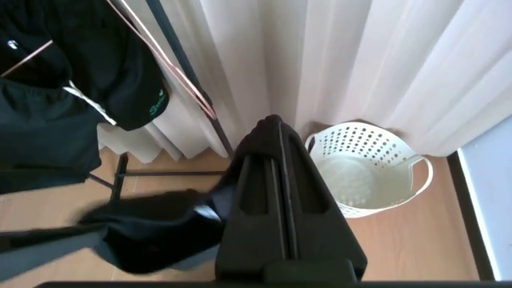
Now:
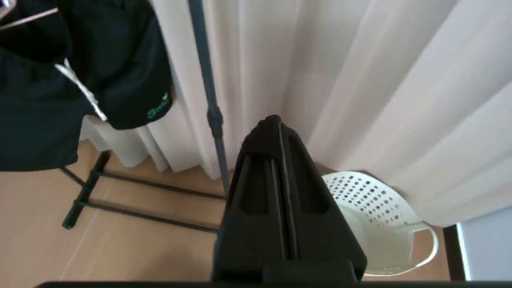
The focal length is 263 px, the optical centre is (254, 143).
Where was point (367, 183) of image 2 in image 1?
[364, 130]
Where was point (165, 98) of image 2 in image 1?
[161, 93]
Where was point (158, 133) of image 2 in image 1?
[164, 126]
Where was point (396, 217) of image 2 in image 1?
[395, 155]
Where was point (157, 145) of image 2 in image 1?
[166, 137]
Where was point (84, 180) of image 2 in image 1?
[111, 183]
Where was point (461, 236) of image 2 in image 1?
[462, 159]
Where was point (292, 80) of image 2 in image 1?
[267, 51]
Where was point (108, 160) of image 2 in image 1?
[127, 161]
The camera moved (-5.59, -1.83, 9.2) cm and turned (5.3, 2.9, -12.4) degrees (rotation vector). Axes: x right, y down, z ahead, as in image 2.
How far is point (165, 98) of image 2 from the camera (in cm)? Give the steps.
Same point in image 1: (161, 93)
Lens distortion: small
With the camera's turn undone = (161, 93) rotated by (-5.3, -2.9, 12.4) degrees = (158, 97)
Shift in x = 158 - 165 = -7 px, too small to triangulate
Depth by eye ≈ 80.1 cm
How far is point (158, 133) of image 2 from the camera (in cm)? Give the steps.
Same point in image 1: (164, 126)
Lens distortion: small
With the camera's turn undone = (164, 126) rotated by (-5.3, -2.9, 12.4) degrees = (153, 129)
Shift in x = 153 - 158 = -5 px, too small to triangulate
Depth by eye ≈ 104.4 cm
